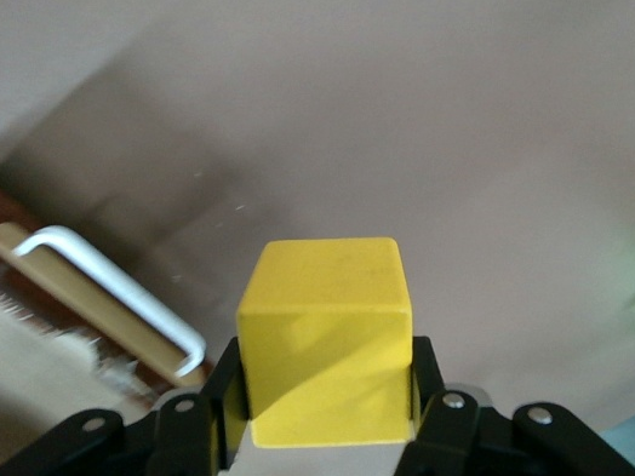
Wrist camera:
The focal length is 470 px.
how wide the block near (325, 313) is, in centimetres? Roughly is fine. 5 centimetres
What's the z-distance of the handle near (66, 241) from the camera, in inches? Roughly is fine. 13 inches
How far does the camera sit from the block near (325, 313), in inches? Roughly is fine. 5 inches
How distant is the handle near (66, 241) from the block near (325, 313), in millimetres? 293 millimetres
